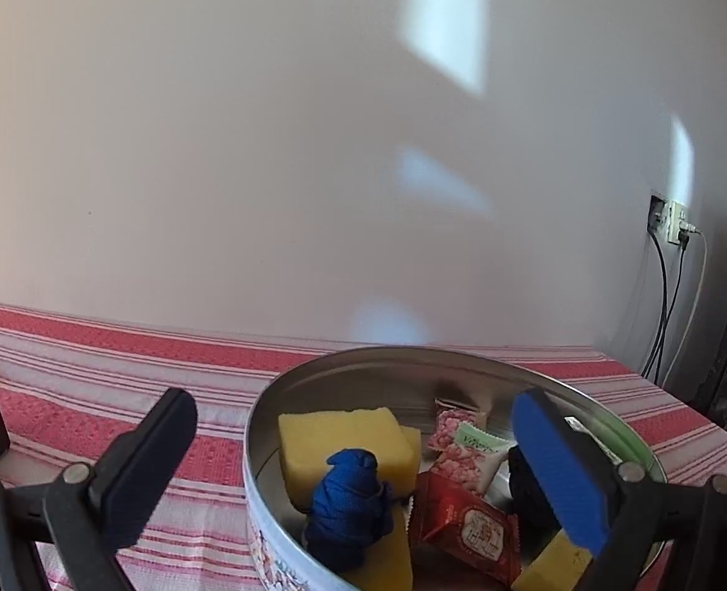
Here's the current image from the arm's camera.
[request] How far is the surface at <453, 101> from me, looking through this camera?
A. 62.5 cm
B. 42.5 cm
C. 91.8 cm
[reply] B
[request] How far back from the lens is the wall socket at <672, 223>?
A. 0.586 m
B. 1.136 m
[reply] A
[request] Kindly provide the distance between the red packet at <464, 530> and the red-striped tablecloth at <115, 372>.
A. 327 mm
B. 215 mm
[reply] A
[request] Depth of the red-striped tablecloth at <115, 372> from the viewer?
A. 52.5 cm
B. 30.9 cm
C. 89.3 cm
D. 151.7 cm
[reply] B
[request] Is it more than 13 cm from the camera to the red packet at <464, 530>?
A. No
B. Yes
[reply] B
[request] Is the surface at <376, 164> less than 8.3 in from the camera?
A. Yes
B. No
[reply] B
